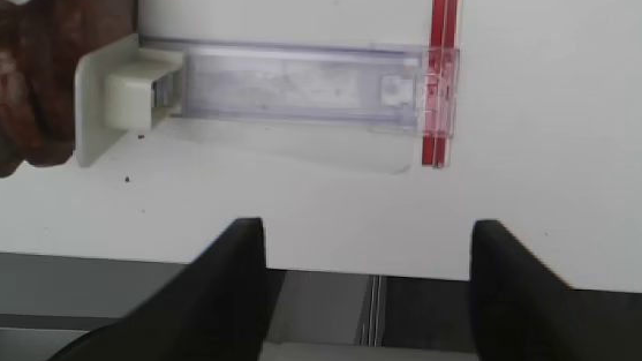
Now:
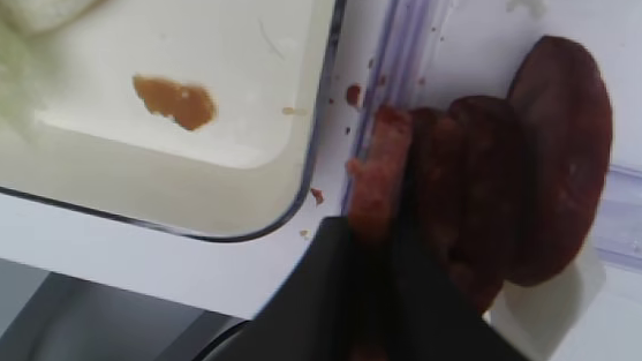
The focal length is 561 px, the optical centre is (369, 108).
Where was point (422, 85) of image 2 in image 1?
hidden
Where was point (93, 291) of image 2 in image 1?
out of view
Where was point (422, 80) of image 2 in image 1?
hidden
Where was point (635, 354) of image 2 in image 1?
[312, 203]
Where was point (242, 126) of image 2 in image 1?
out of view
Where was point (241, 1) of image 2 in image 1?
out of view
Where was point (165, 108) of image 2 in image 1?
out of view
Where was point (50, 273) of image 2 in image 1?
out of view
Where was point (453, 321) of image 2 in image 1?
on the gripper
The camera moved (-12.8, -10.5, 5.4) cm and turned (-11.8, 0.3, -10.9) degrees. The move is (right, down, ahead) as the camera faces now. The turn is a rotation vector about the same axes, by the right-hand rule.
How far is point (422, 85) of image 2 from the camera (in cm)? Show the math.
In image 1: hidden, so can't triangulate
Estimated depth ≈ 16.7 cm
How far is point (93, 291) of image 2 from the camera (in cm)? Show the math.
In image 1: out of view, so can't triangulate
Estimated depth ≈ 43.3 cm
